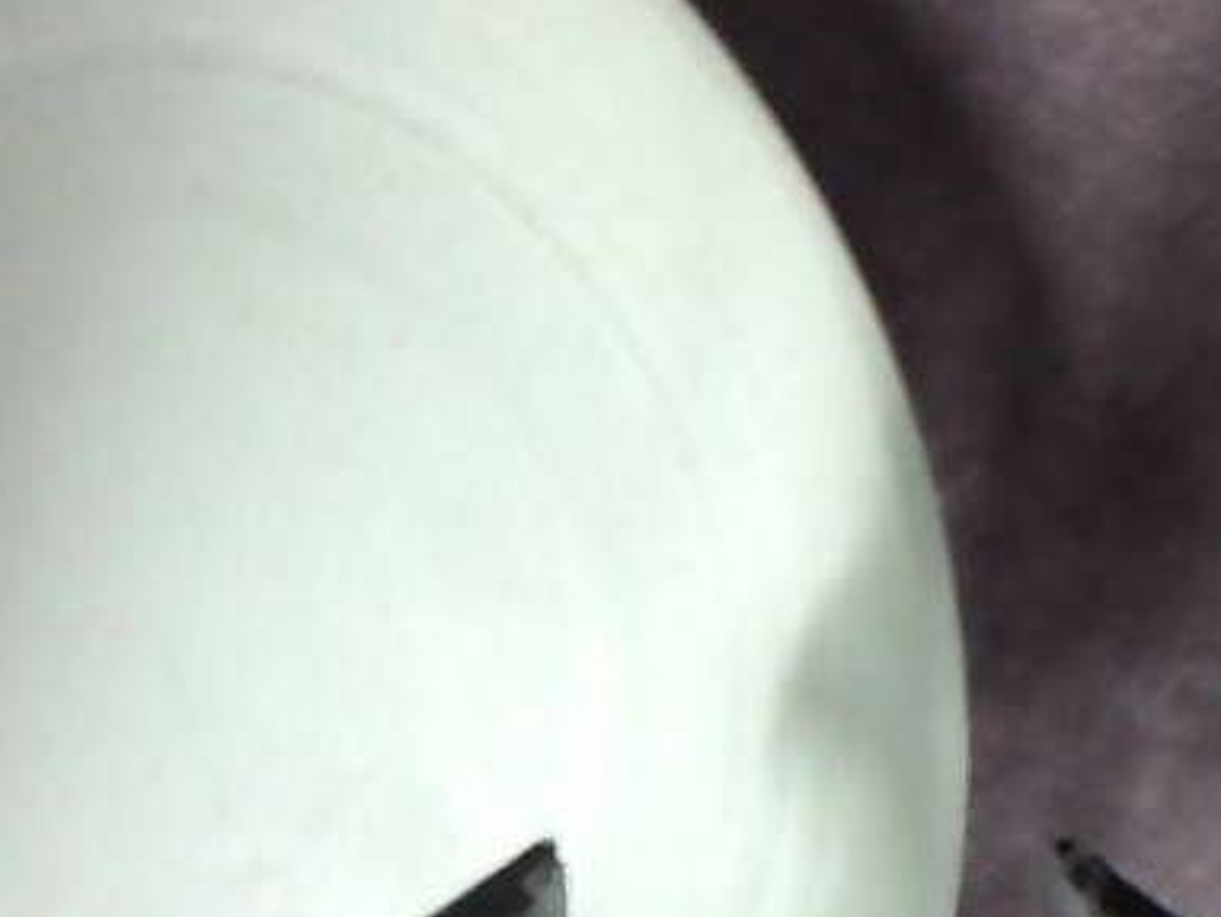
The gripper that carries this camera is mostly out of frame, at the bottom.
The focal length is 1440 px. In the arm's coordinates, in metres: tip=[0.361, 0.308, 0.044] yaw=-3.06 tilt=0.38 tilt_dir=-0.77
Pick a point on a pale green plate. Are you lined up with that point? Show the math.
Pale green plate: pixel (260, 477)
Where the gripper would land: (863, 832)
Offset right in the image ≈ -0.074 m
Offset up in the image ≈ 0.036 m
Image right, in the arm's axes = (cos(yaw), sin(yaw)) = (cos(-3.06), sin(-3.06)) = (-0.997, -0.082)
Image up, in the arm's axes = (-sin(yaw), cos(yaw)) = (0.082, -0.997)
Move = offset right * image right + offset up * image up = -0.074 * (-0.997, -0.082) + 0.036 * (0.082, -0.997) = (0.077, -0.030) m
New position = tip + move = (0.361, 0.308) + (0.077, -0.030) = (0.438, 0.278) m
Distance to move = sqrt(0.077^2 + (-0.030)^2) = 0.083 m
Lined up (within 0.02 m)? 0.083 >= 0.02, so no
